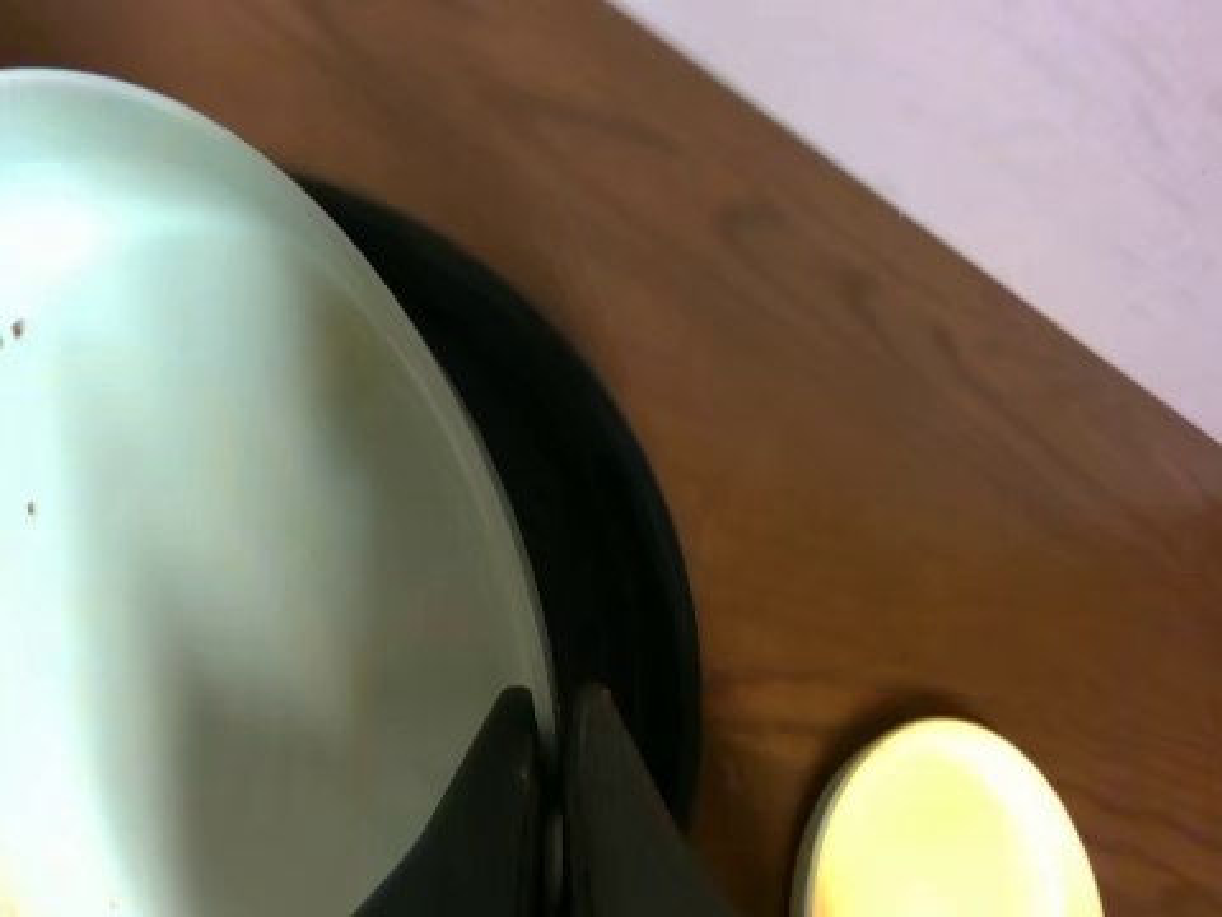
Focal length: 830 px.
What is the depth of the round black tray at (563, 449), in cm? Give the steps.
Real size ≈ 24.3 cm
Edge pixels: (426, 229), (697, 765)
Apparent size = √((697 - 426)² + (765 - 229)²) = 601 px
Depth = focal length × real size / apparent size = 830 × 24.3 / 601 = 33.6 cm
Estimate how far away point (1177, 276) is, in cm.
50.7
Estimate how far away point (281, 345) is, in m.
0.131
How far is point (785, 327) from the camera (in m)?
0.448
